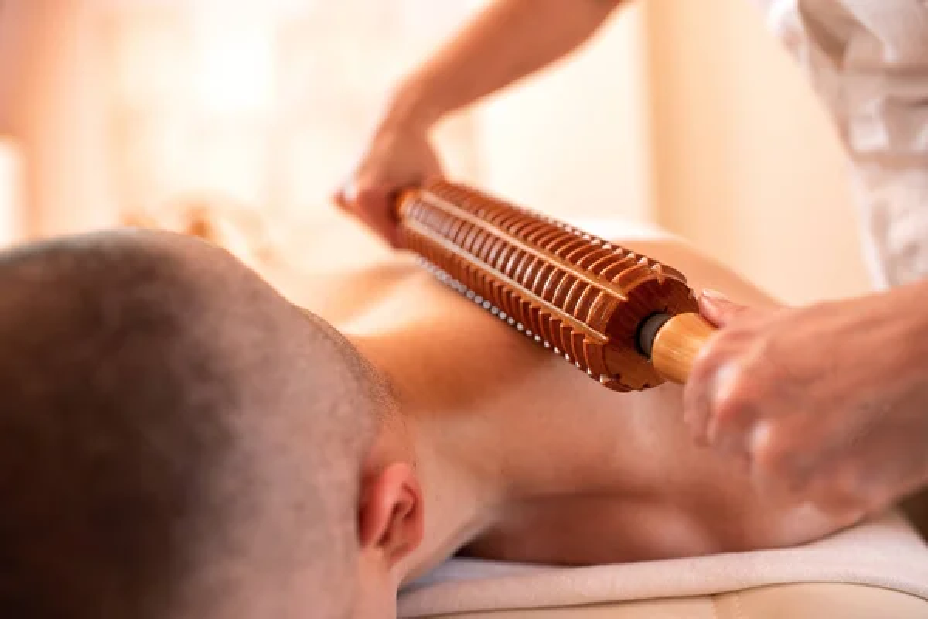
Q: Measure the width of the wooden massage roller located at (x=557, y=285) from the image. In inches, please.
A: 3.2 inches
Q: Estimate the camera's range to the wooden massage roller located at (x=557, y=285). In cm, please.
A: 108.1 centimetres
